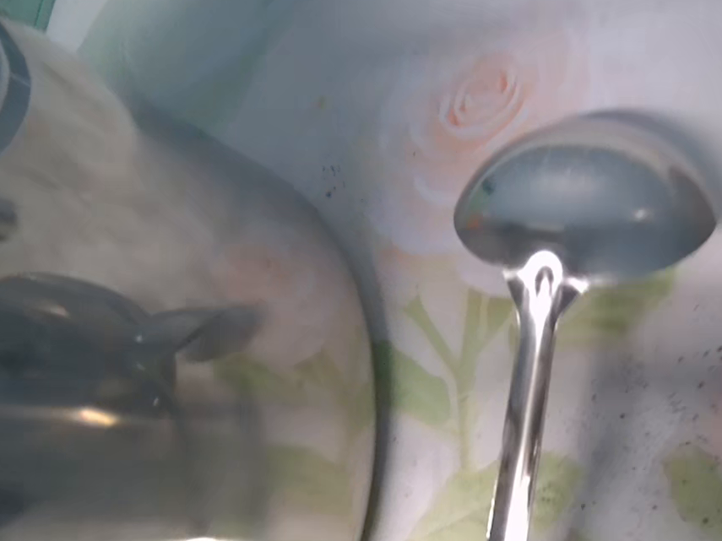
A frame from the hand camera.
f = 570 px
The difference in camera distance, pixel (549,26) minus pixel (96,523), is 0.080 metres.
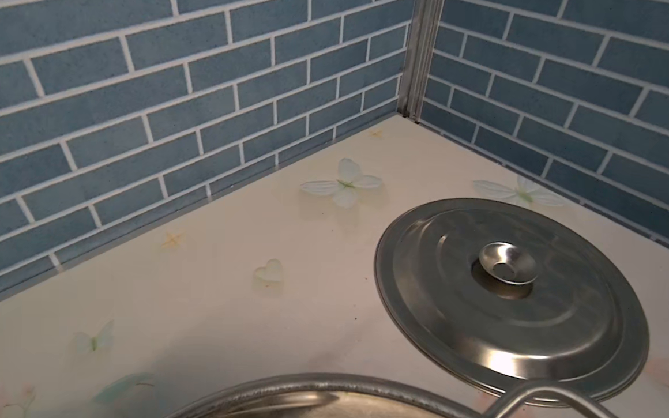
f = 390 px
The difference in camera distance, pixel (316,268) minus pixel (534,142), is -0.186 metres.
